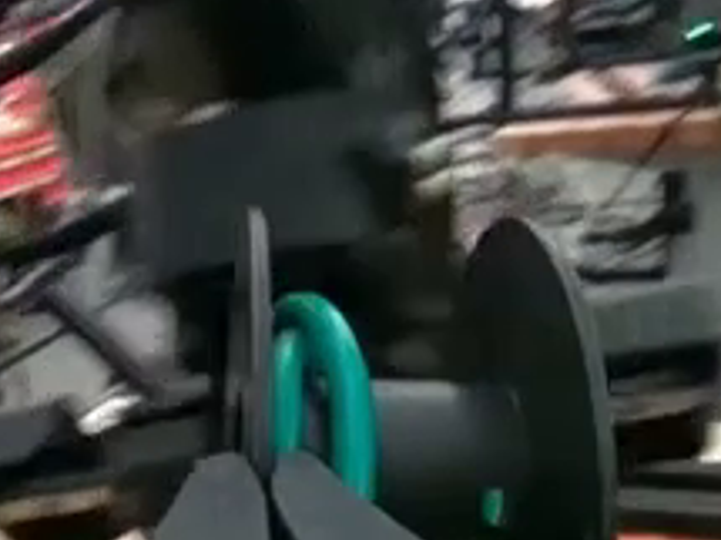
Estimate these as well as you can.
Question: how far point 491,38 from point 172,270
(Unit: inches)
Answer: around 90.3 inches

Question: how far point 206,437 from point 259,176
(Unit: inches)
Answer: around 2.4 inches

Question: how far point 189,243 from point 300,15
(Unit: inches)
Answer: around 2.6 inches

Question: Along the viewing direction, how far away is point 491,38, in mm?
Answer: around 2451 millimeters

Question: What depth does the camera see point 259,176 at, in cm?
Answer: around 22.9 centimeters

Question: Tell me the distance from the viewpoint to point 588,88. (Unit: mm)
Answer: around 2489 millimeters

